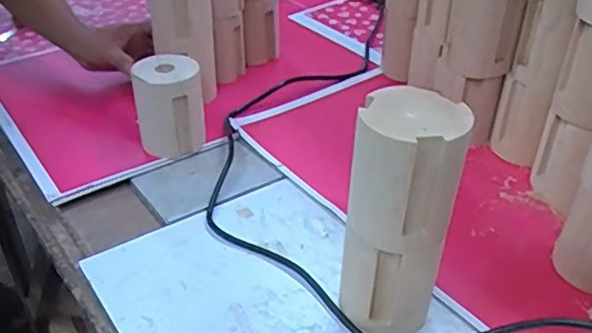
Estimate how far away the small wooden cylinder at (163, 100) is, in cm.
71.8
